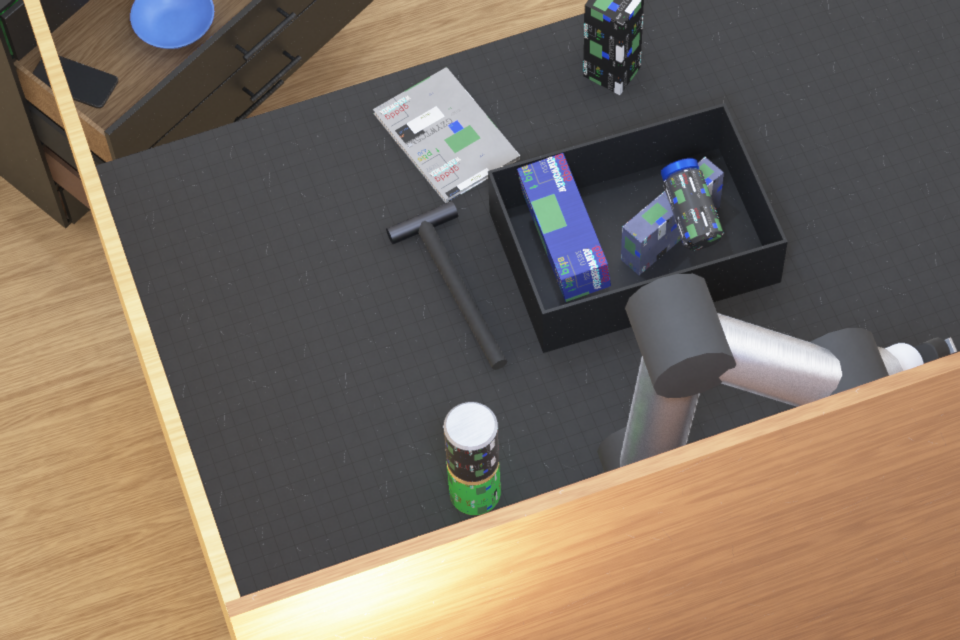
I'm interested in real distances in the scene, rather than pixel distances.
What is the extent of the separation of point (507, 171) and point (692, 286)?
662 mm

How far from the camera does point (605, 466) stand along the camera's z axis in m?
3.40

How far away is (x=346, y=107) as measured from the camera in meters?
3.83

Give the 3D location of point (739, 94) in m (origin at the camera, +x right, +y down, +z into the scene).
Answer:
(0.411, -0.357, 3.823)

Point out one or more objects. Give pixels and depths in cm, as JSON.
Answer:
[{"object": "jar", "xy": [691, 204], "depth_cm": 355.3}, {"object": "box", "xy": [564, 227], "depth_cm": 354.0}]

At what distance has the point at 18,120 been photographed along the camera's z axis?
4.30 metres

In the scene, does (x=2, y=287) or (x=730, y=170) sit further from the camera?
(x=2, y=287)

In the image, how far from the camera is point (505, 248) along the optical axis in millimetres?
3674

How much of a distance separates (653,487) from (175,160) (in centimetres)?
121.5

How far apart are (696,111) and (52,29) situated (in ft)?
3.85

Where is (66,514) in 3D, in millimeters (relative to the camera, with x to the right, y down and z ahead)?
(-736, 346, 4295)

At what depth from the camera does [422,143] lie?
3.78m

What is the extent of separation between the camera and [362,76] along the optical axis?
15.540 feet

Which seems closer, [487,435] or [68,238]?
[487,435]

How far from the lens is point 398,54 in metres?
4.76

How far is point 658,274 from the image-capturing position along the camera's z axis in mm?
3664

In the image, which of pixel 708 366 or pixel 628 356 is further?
pixel 628 356

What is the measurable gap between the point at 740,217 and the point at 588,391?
38.1 centimetres
